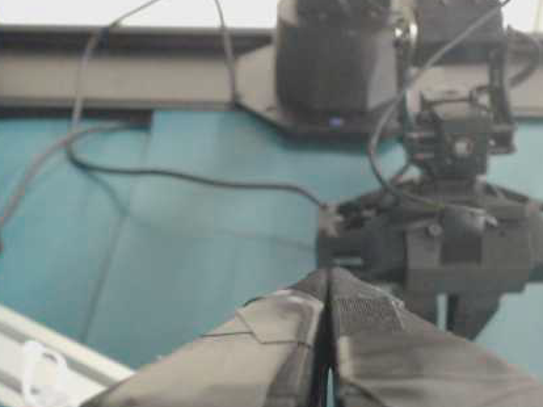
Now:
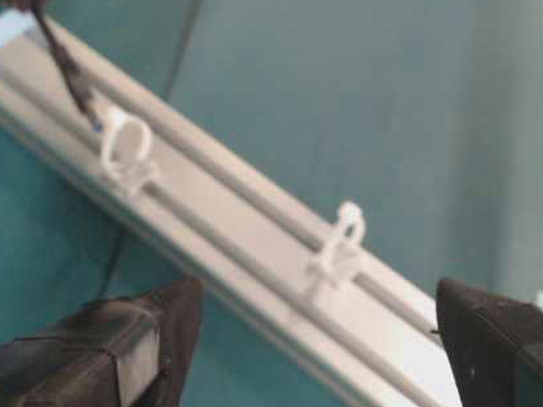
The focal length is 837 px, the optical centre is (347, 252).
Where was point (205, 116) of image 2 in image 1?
[115, 354]
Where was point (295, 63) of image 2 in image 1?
[193, 301]
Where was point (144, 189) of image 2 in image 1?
out of view
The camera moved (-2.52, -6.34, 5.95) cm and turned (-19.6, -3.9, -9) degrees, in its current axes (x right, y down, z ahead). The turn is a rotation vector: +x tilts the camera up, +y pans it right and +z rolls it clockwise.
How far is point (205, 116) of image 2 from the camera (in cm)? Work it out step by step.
Match in image 1: (115, 354)
Lens distortion: small
Corrected for the turn = (115, 354) rotated by (19.6, 3.9, 9) degrees = (180, 32)
Parallax in y = 32 - 116 = -84 px
Pixels from centre = 32 - 252 = -220 px
Depth = (focal length * move down - pixels from centre * move ahead) / parallax = (837 * (-6.34) - (-220) * 5.95) / (-84) = (-5306.58 - (-1309)) / (-84) = -3997.58 / (-84) = 47.6 cm
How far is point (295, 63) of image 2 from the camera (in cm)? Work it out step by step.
Match in image 1: (193, 301)
Lens distortion: small
Corrected for the turn = (193, 301) rotated by (19.6, 3.9, 9) degrees = (263, -11)
Parallax in y = -11 - 63 = -74 px
Pixels from centre = -11 - 252 = -263 px
Depth = (focal length * move down - pixels from centre * move ahead) / parallax = (837 * (-6.34) - (-263) * 5.95) / (-74) = (-5306.58 - (-1564.85)) / (-74) = -3741.73 / (-74) = 50.6 cm
